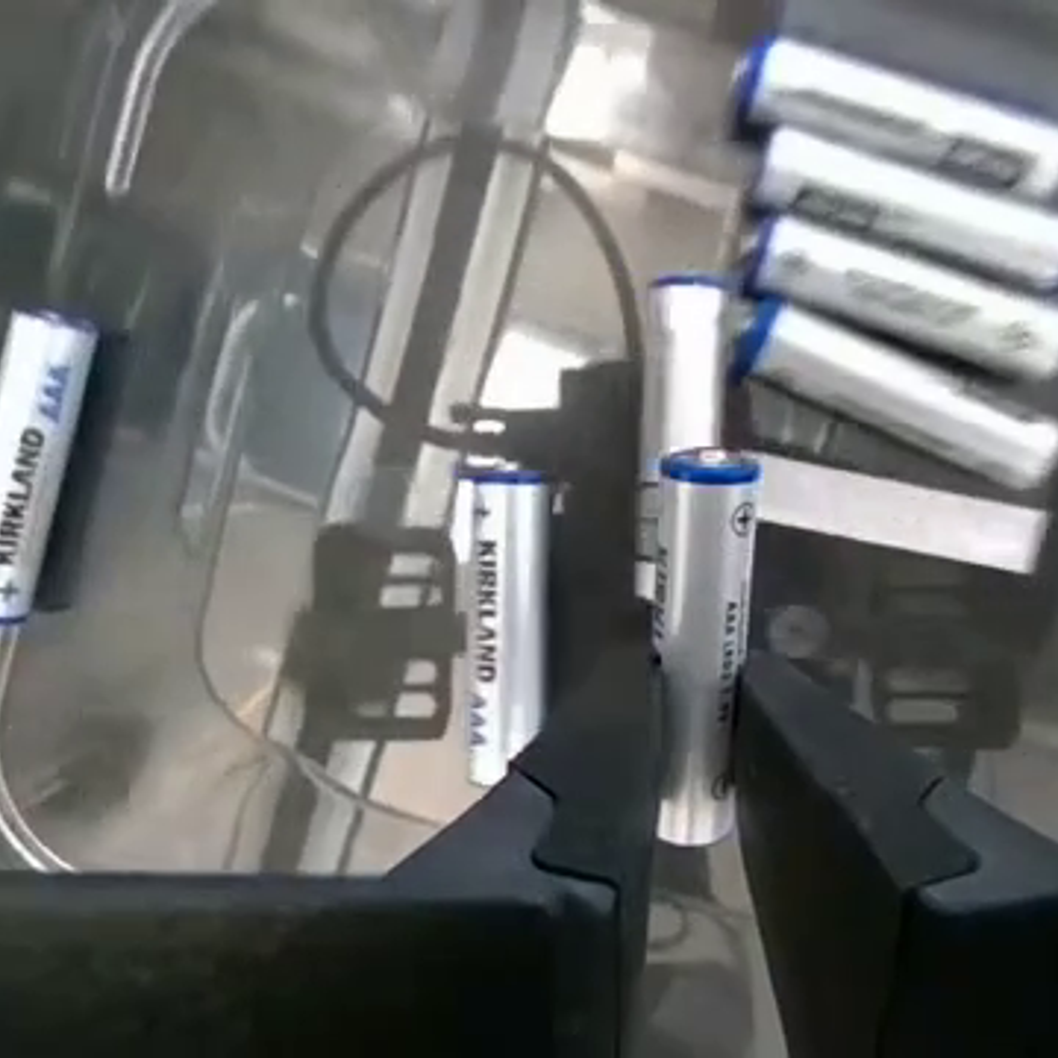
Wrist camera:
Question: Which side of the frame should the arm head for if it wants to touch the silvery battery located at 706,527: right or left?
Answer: right

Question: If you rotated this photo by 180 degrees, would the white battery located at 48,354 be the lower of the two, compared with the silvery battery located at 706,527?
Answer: yes

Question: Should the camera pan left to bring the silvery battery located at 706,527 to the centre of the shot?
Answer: no

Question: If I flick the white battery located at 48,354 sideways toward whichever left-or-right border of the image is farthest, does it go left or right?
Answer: right

